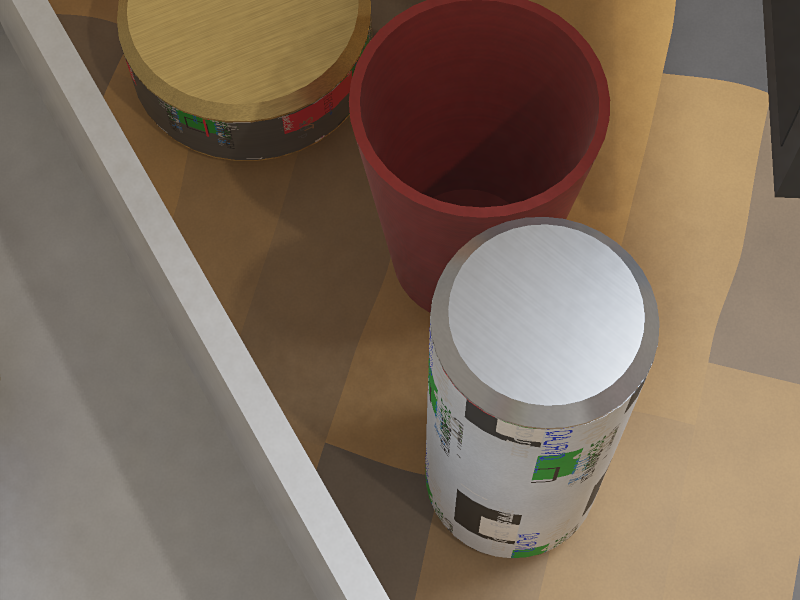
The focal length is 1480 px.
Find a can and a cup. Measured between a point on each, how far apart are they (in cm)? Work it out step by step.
Can: at (532, 380), depth: about 33.2 cm
Cup: at (473, 125), depth: about 46.6 cm
Difference in the image plane: about 7.3 cm
Depth difference = 46.6 - 33.2 = 13.4 cm
Distance = sqrt(difference in the image plane^2 + depth difference^2) = sqrt(7.3^2 + 13.4^2) = 15.3 cm
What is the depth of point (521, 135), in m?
0.461
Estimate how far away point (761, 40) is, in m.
0.524
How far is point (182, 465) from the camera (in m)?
0.461
